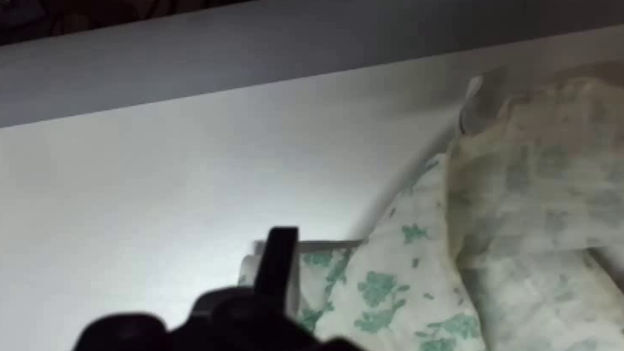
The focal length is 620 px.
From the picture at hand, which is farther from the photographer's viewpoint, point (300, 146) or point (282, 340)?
point (300, 146)

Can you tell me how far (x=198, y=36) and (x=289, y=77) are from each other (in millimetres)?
42

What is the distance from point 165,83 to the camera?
0.27 meters

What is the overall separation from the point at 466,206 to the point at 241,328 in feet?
0.49

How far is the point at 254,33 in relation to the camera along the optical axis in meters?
0.26

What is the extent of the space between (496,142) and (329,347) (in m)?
0.16

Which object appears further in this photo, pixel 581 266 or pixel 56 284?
pixel 56 284

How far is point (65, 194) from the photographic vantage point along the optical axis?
278 millimetres

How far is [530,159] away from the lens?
238mm

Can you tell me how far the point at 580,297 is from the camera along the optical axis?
0.23 metres

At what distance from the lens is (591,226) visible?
22.6 cm

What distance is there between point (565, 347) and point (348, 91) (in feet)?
0.43

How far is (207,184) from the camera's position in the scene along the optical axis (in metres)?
0.27

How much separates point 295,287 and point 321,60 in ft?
0.44

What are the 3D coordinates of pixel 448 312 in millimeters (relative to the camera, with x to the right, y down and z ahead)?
(51, 51, 229)

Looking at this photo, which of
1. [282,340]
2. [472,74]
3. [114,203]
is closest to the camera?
[282,340]

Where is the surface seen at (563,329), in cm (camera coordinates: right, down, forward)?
(9.6, 5.9, 23.1)

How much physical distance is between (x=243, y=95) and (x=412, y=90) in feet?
0.23

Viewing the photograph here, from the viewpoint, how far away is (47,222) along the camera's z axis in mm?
281

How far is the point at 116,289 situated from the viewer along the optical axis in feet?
0.92

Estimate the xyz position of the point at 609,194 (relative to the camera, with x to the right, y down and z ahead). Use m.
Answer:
(0.111, 0.007, 0.226)

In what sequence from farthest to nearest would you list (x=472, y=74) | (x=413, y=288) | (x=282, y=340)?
(x=472, y=74)
(x=413, y=288)
(x=282, y=340)

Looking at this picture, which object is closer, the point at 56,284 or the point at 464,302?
the point at 464,302
